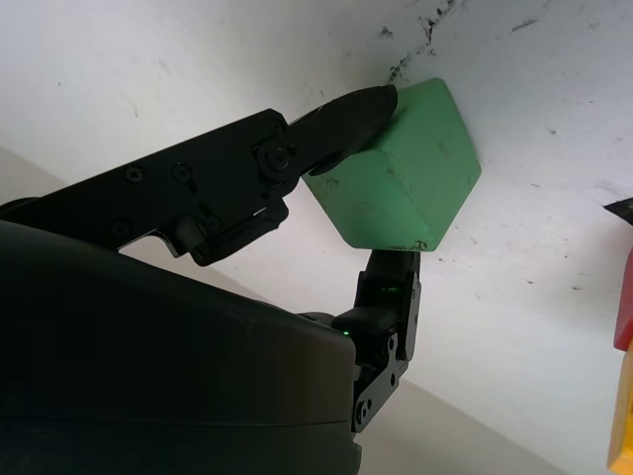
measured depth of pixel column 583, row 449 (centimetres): 58.0
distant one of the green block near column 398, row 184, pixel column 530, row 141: pixel column 530, row 141
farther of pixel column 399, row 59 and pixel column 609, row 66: pixel column 399, row 59
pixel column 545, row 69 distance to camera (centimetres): 12.7
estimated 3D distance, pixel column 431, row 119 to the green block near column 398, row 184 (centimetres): 3.7
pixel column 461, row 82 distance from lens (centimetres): 14.7
